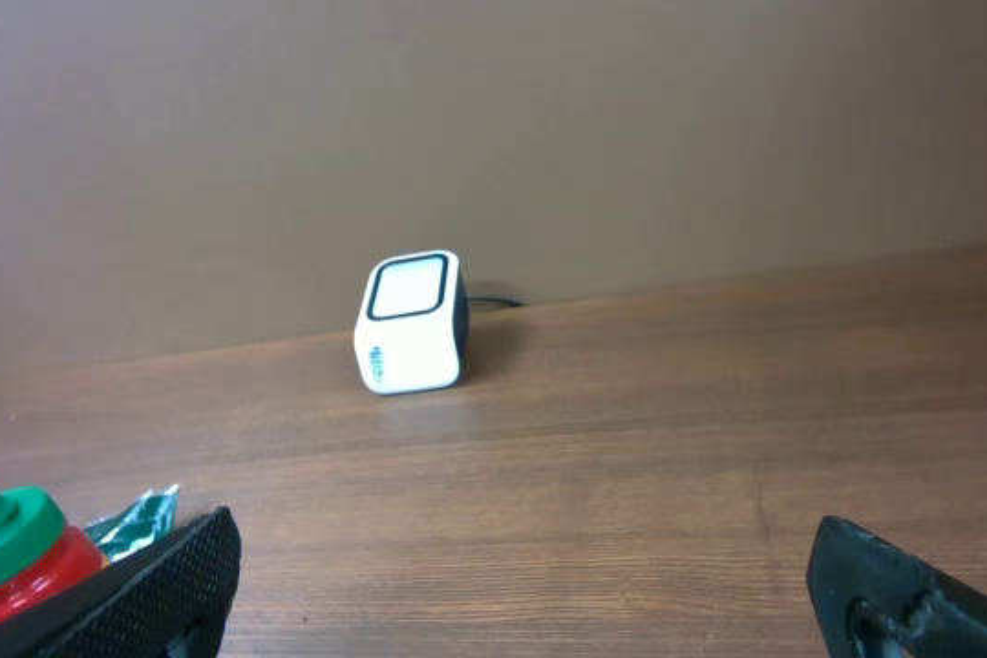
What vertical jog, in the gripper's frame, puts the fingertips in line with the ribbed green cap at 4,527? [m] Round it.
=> 0.11 down
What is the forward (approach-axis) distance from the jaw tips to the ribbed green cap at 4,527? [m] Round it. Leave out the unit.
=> 0.12
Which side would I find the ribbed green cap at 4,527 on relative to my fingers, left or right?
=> left
